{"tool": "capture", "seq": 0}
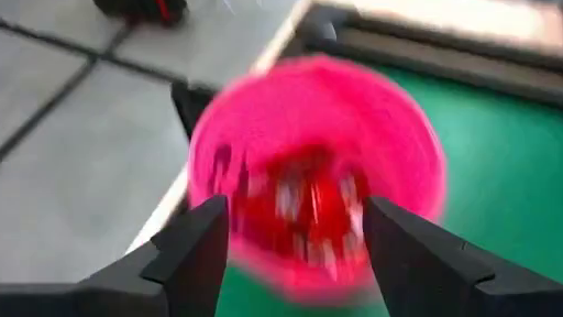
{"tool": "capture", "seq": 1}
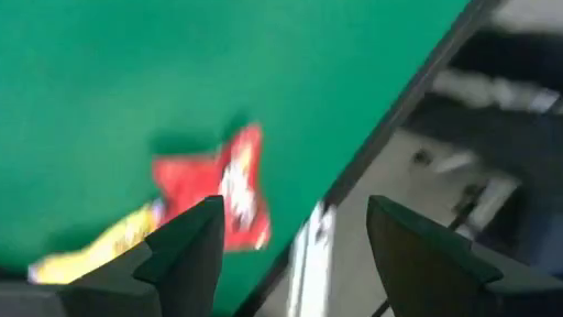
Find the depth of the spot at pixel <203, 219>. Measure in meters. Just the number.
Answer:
0.085
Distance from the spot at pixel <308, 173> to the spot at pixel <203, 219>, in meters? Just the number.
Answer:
0.167
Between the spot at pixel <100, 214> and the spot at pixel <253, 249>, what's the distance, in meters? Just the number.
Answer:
0.108
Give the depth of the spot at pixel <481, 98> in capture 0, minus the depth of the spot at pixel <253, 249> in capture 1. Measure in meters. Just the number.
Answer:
0.108
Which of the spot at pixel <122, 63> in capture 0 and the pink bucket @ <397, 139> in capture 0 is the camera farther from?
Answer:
spot at pixel <122, 63> in capture 0
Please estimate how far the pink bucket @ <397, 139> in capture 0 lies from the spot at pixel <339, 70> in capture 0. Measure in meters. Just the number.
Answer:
0.060
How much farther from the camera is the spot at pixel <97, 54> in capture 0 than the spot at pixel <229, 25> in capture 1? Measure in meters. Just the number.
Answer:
1.594
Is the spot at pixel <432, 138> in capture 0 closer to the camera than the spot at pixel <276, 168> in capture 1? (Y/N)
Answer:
Y
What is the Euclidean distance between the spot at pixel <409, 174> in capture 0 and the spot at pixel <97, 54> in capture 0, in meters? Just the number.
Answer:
1.931
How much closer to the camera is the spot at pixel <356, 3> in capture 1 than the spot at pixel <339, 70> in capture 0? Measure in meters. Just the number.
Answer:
0.038
